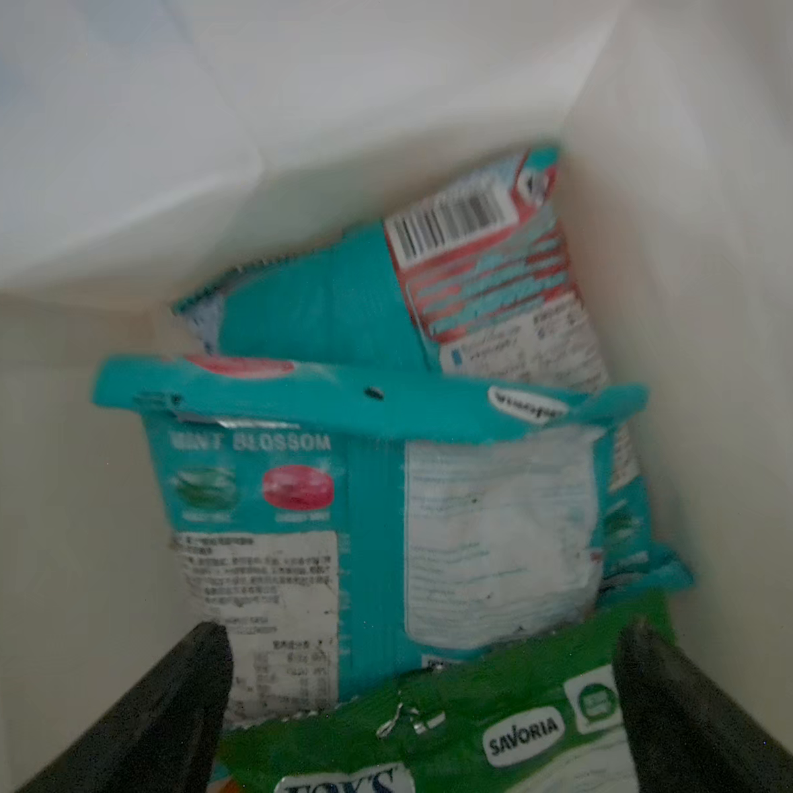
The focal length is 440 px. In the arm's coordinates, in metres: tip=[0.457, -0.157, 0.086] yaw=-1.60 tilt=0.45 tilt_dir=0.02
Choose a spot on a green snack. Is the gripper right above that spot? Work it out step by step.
Green snack: at (503, 722)
Spot straight below the gripper: (418, 601)
Gap right in the image: about 0.024 m
Gap up in the image: about -0.033 m
Image right, in the arm's axes = (cos(yaw), sin(yaw)) = (cos(-1.60), sin(-1.60)) = (-0.029, -1.000)
Image up, in the arm's axes = (-sin(yaw), cos(yaw)) = (1.000, -0.029)
Move = gap right * image right + gap up * image up = 0.024 * (-0.029, -1.000) + (-0.033) * (1.000, -0.029) = (-0.034, -0.023) m
New position = tip + move = (0.457, -0.157) + (-0.034, -0.023) = (0.423, -0.180) m
Length of the move = sqrt((-0.034)^2 + (-0.023)^2) = 0.041 m
Lined up (within 0.02 m)? 0.041 >= 0.02, so no
